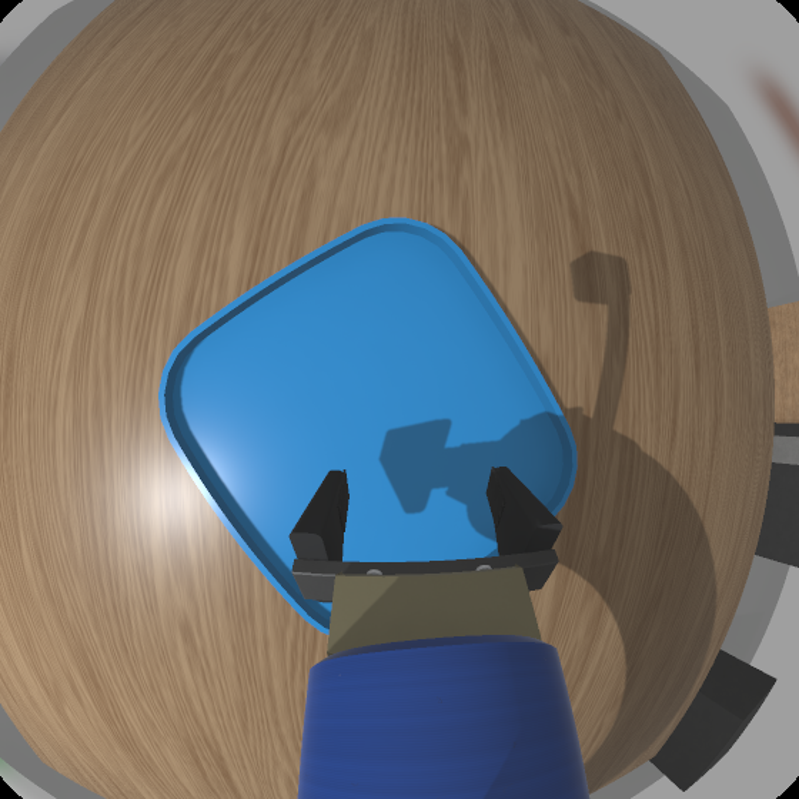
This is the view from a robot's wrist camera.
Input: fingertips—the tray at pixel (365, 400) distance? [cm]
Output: approximately 6.0 centimetres
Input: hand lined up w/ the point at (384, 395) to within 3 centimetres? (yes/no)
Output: yes
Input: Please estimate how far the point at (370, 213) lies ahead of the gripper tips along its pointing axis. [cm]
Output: approximately 11.9 centimetres
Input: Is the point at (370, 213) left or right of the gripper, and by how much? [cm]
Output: left by 2.5 centimetres
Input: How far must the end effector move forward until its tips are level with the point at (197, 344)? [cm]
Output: approximately 5.8 centimetres
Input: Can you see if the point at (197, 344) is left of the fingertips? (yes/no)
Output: yes
